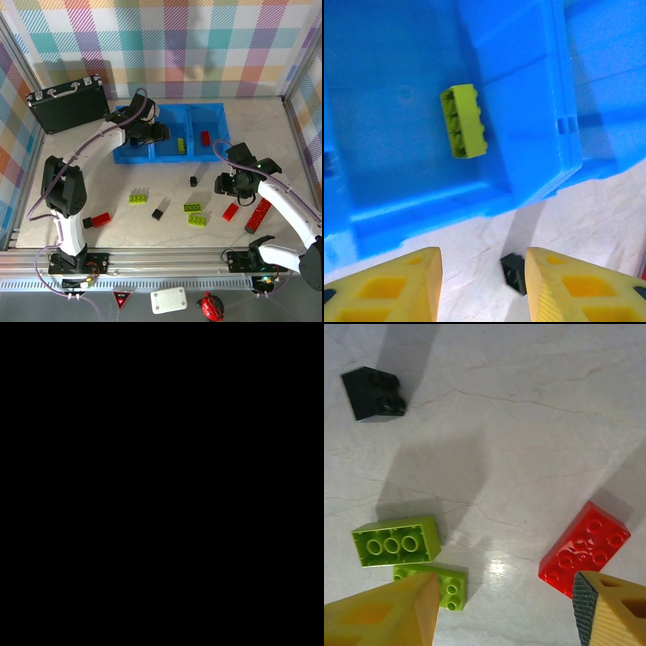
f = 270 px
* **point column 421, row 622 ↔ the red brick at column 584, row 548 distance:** 12.6cm
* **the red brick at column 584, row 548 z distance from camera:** 17.1cm
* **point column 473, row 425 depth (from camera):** 19.4cm
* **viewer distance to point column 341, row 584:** 26.3cm
